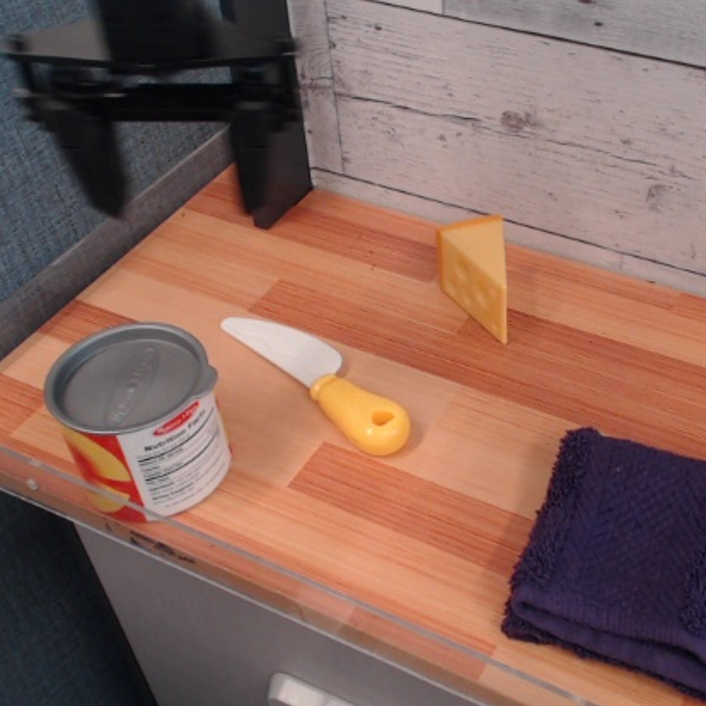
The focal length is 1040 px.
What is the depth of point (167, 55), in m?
0.356
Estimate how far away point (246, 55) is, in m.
0.362
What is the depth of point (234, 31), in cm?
37.2
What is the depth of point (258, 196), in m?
0.399
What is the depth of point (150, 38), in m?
0.350
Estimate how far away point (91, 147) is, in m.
0.377
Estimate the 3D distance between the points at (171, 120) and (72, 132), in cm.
3.5
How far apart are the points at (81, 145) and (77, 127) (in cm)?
0.8
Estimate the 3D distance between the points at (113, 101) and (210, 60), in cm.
4.3
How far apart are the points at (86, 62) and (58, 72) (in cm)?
2.0
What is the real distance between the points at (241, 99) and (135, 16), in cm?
4.4
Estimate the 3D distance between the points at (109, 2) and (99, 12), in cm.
0.6
